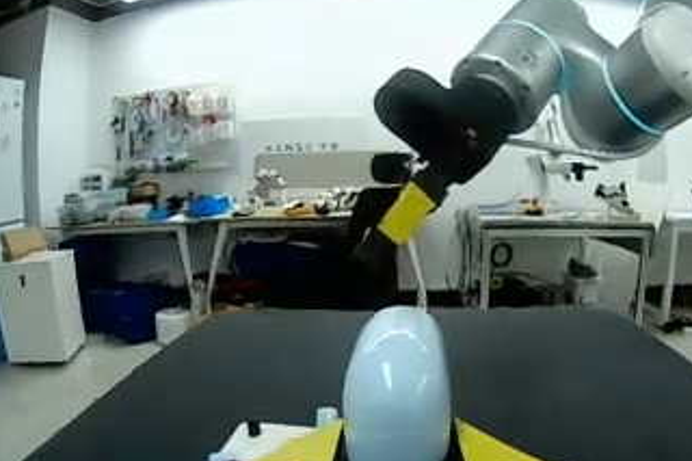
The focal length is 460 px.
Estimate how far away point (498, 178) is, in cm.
305.3
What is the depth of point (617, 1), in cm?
285.8
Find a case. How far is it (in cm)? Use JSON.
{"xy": [394, 412], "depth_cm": 9.1}
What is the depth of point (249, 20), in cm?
300.4
